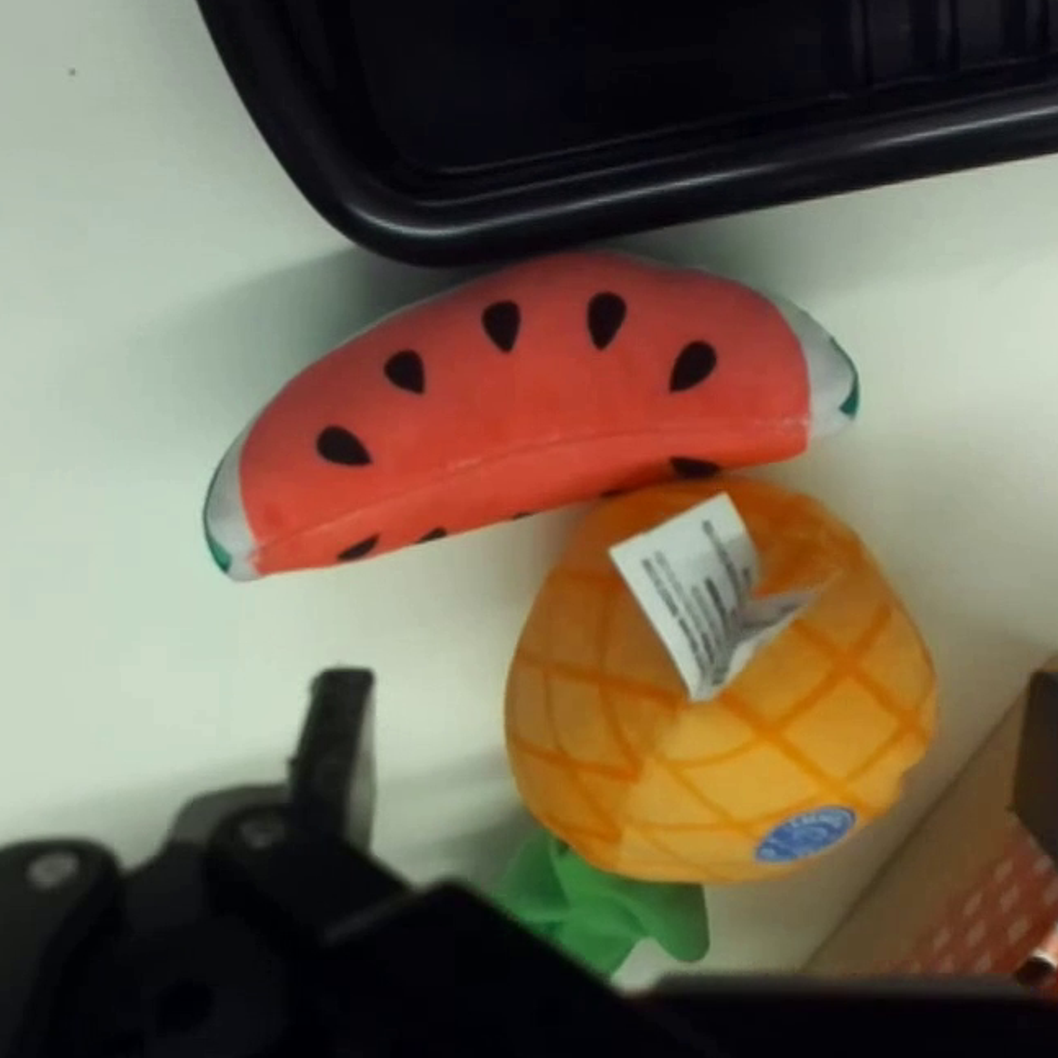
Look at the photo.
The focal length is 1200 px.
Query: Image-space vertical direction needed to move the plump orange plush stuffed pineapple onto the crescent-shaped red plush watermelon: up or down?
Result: up
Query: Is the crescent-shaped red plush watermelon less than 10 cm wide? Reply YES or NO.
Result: YES
